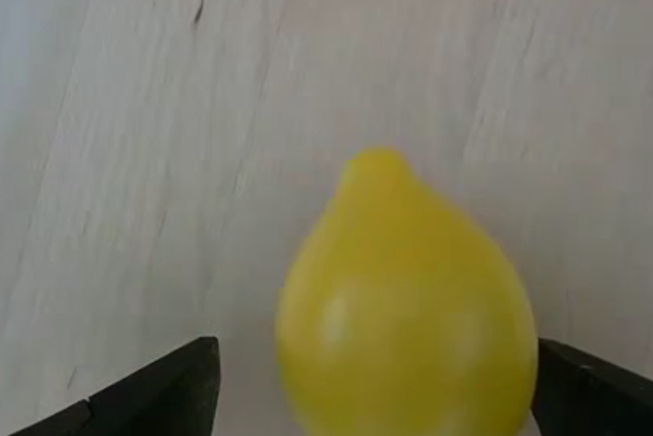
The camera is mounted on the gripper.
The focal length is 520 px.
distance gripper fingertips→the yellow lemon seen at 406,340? From the fingertips, the distance to the yellow lemon seen at 406,340 comes to 3.3 centimetres.
